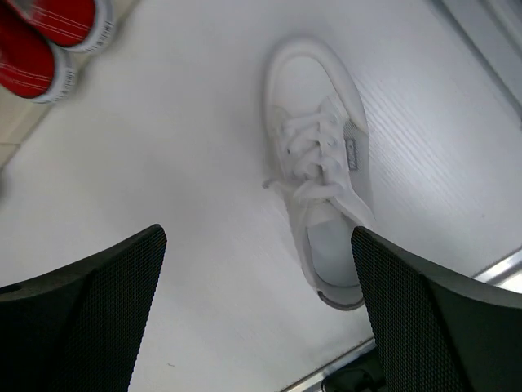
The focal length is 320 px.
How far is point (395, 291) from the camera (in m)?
0.105
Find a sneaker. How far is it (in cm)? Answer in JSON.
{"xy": [316, 124], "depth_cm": 25.4}
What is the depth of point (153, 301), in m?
0.374
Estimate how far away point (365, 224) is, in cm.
25.1
